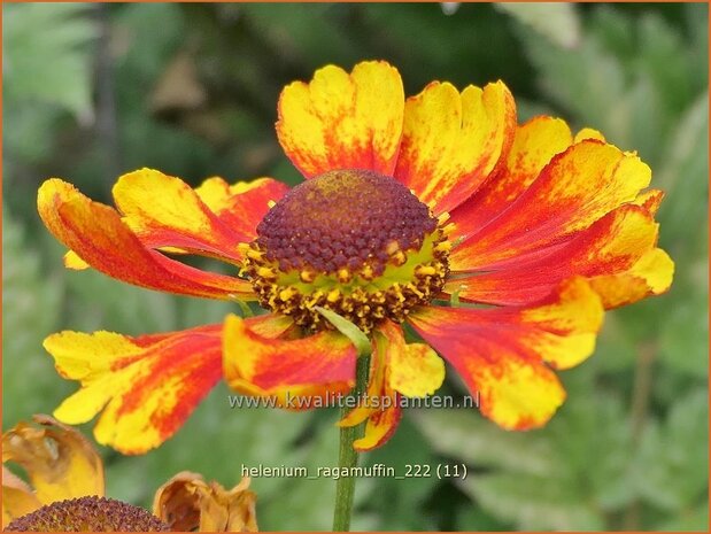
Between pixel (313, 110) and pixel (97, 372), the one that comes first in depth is pixel (97, 372).
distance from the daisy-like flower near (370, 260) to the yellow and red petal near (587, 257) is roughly 2 cm
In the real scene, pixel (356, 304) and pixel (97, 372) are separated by 3 cm, point to point.
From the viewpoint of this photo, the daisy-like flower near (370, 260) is 17 cm away.
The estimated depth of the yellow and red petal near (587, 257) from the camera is 17 cm.
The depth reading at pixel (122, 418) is 16 cm.
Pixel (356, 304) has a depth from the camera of 17 cm.
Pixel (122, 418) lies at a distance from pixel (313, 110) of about 5 cm.
